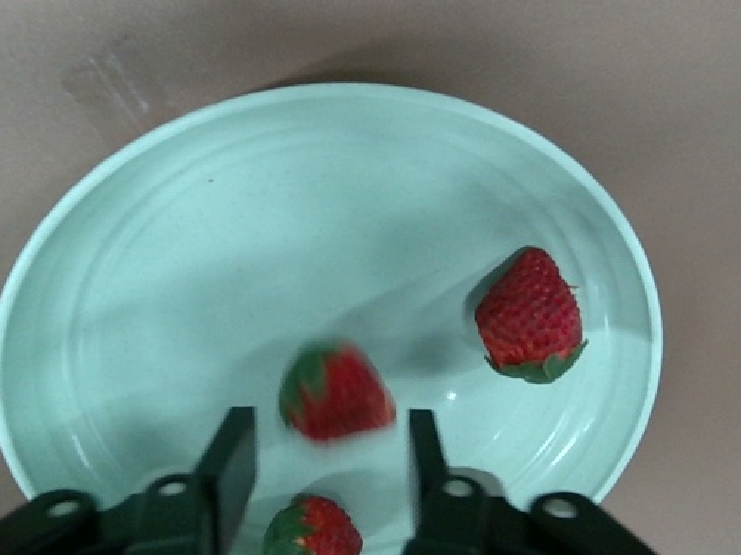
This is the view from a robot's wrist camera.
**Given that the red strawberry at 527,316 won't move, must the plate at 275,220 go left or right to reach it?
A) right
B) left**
A)

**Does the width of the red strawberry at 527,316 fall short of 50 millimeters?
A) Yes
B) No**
A)

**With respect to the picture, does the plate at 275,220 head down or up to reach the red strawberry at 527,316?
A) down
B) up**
A)

